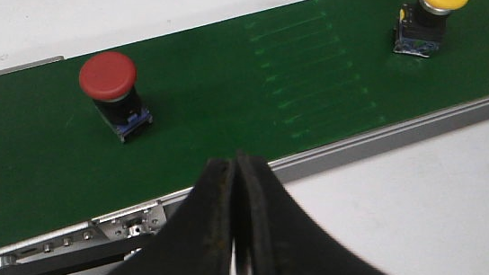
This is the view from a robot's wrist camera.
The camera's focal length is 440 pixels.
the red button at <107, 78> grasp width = 3.7 centimeters
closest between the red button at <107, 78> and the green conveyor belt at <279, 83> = The red button
